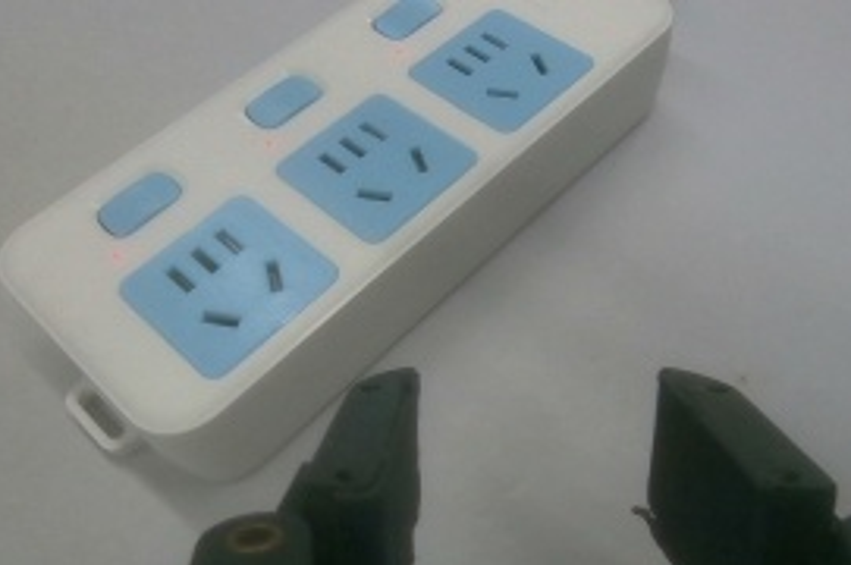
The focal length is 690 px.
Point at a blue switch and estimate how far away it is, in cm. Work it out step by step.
Pixel: (152, 196)
Endpoints: (104, 228), (172, 179)
Size in pixels = √((172 - 104)² + (228 - 179)²) = 84 px
Physical size ≈ 1.8 cm
Depth = focal length · physical size / size in pixels = 690 · 1.8 / 84 = 14.8 cm
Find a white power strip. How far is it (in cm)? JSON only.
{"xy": [230, 271], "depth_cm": 14.0}
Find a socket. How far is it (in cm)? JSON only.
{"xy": [381, 161], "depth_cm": 15.2}
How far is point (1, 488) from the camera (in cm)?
15.0
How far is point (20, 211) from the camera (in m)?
0.188
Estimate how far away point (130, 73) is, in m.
0.213
